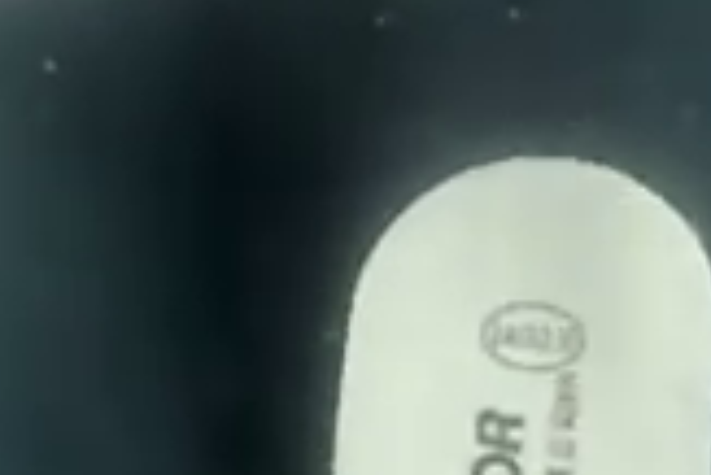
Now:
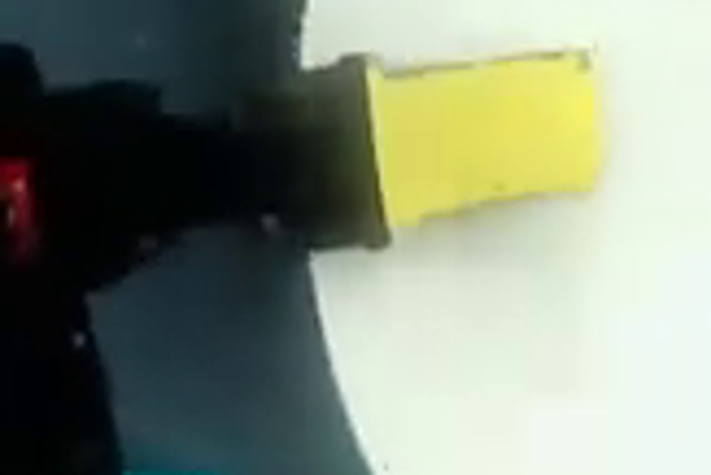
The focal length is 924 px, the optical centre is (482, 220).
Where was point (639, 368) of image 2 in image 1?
out of view
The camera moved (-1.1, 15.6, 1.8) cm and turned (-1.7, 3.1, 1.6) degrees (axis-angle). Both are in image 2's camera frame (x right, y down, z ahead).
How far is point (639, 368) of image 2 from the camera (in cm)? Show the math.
Match in image 1: out of view, so can't triangulate
Depth by eye: about 15.7 cm
